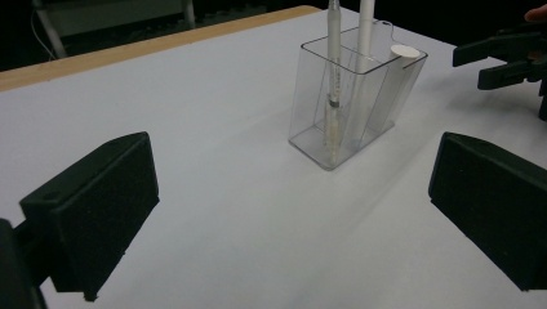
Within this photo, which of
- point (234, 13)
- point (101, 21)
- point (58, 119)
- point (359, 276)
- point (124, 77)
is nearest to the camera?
point (359, 276)

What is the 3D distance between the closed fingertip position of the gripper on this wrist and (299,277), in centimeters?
11.7

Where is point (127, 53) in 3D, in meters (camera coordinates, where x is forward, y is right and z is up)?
(0.459, -0.241, 0.167)

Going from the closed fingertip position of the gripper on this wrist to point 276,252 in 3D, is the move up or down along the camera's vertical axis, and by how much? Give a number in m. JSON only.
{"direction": "down", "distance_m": 0.070}

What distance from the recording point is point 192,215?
22.3cm

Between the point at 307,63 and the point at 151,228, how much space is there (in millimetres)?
178

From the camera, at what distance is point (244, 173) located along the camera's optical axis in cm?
26.0

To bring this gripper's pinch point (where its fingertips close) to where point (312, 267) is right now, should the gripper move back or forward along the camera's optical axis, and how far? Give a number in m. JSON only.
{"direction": "forward", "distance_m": 0.087}

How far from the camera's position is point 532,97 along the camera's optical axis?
403 millimetres

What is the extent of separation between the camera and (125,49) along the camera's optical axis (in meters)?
0.470

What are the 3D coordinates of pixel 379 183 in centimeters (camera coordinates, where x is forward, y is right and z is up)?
(26.2, 10.0, -2.7)

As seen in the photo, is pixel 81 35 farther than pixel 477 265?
Yes

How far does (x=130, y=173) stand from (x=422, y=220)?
23.5cm

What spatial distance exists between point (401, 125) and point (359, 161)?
3.66 inches

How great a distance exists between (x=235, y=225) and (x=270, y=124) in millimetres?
135

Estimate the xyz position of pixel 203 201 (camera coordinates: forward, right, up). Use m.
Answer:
(0.234, -0.059, -0.039)

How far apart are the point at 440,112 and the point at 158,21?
74.63 inches

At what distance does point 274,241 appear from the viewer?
0.212 meters

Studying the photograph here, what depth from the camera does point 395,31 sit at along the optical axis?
568mm

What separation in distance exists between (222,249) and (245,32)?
42.1 cm

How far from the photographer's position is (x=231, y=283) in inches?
7.34

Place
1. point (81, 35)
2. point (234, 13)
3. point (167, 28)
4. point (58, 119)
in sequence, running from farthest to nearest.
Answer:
point (234, 13)
point (167, 28)
point (81, 35)
point (58, 119)

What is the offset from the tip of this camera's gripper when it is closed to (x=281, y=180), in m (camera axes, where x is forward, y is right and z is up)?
(0.145, -0.002, -0.022)

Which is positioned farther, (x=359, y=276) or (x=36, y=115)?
(x=36, y=115)

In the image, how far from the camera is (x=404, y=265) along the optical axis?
0.204 m

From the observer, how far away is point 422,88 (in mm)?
403

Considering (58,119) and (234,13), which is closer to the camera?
(58,119)
